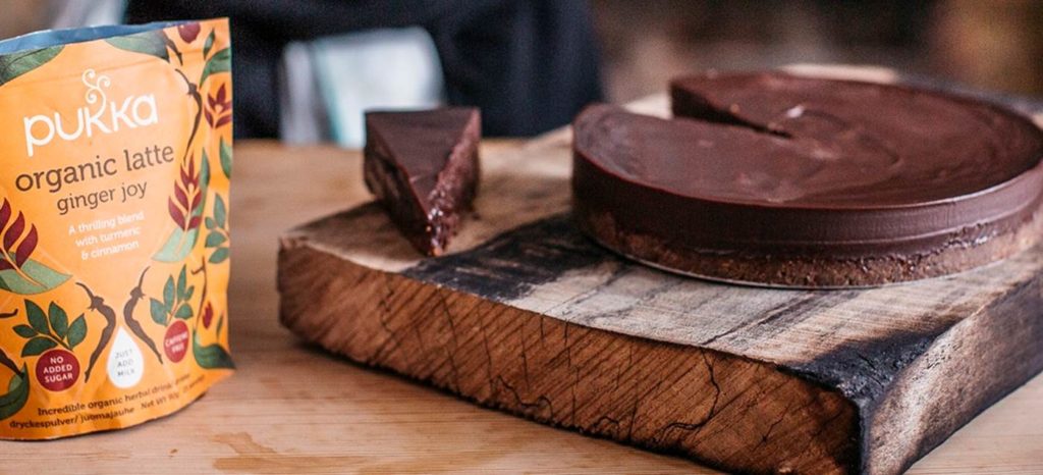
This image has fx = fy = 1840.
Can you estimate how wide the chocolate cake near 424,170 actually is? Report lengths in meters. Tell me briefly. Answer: Something like 0.055 meters.
